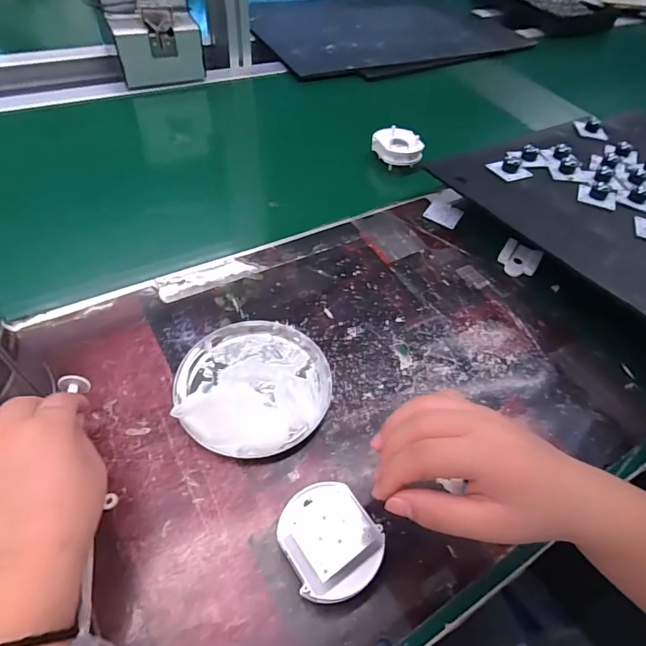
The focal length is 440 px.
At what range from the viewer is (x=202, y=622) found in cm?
28.5

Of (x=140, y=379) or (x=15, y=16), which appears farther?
(x=15, y=16)

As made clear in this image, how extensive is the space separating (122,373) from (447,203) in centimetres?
43.1

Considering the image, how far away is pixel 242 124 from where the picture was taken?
869 millimetres

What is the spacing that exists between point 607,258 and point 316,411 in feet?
1.110

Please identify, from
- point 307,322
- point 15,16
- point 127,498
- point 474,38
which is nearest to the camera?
point 127,498

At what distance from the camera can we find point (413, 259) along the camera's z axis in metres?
0.504

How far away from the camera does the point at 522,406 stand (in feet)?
1.289

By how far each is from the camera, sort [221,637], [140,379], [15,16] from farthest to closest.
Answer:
[15,16] > [140,379] > [221,637]

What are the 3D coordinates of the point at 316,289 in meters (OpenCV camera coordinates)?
(-0.006, -0.035, 0.465)

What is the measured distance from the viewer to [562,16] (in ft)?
3.597

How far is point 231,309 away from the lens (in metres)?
0.443

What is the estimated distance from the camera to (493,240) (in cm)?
53.1

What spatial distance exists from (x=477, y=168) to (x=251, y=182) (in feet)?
1.702

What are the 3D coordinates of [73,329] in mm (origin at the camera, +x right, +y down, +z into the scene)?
(-226, 6, 413)

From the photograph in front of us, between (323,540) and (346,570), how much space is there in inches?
0.89

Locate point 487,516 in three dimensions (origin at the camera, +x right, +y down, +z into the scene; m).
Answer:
(0.087, 0.101, 0.226)

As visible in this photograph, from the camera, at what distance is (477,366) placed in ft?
1.368

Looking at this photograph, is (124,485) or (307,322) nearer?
(124,485)

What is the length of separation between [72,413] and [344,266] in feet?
0.977

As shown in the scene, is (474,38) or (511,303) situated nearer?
(511,303)

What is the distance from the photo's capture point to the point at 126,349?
1.331ft

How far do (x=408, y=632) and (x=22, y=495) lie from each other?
0.806ft
